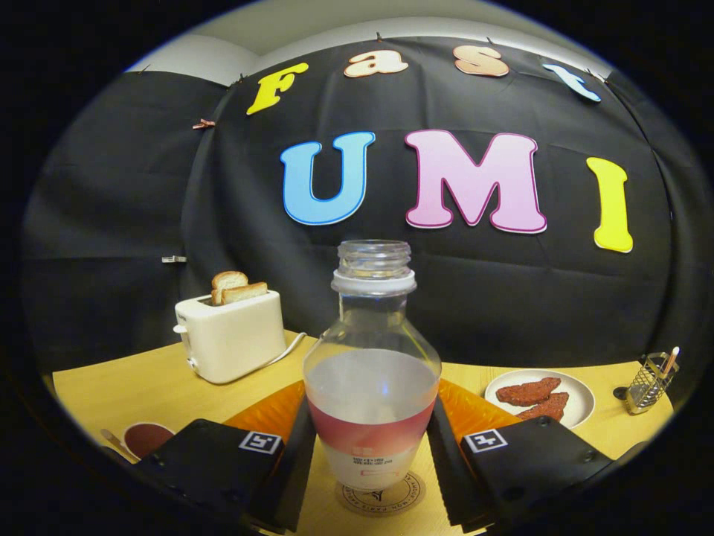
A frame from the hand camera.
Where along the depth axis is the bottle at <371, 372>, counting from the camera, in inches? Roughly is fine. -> Its depth is about 3 in.
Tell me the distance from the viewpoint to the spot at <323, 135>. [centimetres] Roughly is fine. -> Approximately 63 cm.
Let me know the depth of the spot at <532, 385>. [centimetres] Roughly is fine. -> Looks like 27 cm.
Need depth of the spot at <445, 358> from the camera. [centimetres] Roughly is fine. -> Close to 54 cm.
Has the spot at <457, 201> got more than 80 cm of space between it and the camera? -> no
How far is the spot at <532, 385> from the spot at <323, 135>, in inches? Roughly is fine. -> Close to 34 in.
